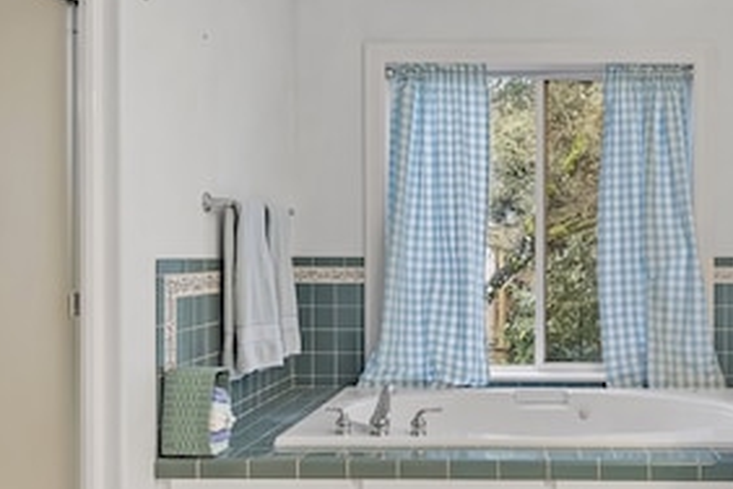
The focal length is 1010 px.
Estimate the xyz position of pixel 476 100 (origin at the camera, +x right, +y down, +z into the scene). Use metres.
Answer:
(0.46, -0.59, 4.19)

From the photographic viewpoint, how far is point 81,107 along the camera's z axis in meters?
2.75

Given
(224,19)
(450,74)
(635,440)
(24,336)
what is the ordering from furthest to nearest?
(450,74)
(224,19)
(635,440)
(24,336)

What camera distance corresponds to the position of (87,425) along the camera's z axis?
2.71 metres

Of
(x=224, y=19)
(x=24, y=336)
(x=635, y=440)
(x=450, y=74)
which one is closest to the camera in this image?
(x=24, y=336)

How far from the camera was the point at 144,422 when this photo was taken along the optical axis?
291 cm

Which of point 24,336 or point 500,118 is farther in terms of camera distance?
point 500,118

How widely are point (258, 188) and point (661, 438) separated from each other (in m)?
1.73

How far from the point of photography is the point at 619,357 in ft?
13.2

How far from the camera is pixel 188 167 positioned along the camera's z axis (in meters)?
3.22

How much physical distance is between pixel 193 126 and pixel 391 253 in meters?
1.17

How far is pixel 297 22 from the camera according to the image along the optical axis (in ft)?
14.3

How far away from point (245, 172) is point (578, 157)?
146cm

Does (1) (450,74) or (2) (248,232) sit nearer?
(2) (248,232)

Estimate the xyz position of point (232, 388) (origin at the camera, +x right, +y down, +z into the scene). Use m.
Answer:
(-0.45, 0.51, 3.59)

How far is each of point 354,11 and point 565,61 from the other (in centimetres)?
88

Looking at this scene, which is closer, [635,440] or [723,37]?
[635,440]

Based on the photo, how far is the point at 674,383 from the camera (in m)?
3.95

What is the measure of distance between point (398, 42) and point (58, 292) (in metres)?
2.07

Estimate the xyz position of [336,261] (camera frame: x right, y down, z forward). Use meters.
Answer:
(-0.11, 0.08, 4.31)

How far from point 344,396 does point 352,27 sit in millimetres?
1515

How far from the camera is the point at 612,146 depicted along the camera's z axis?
4.09m

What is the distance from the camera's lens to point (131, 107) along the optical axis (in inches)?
112
